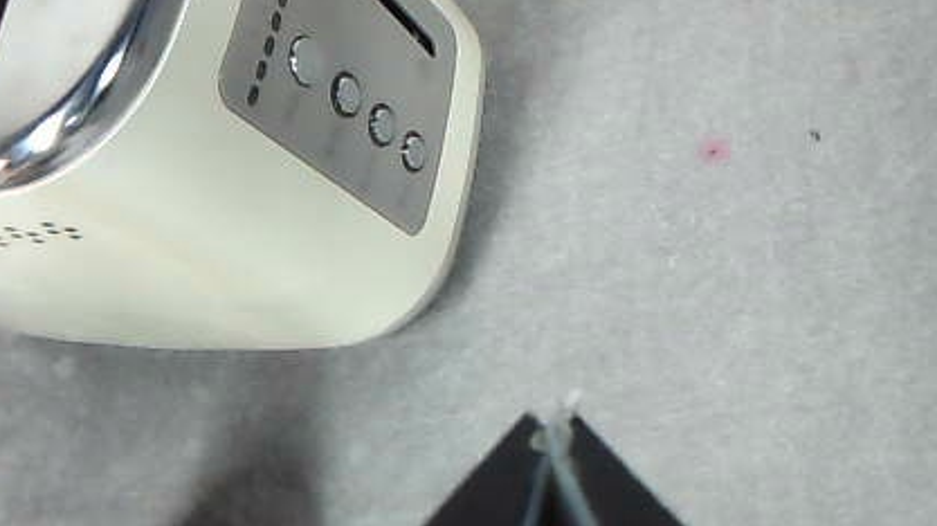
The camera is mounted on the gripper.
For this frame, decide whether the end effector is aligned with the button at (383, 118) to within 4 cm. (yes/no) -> no
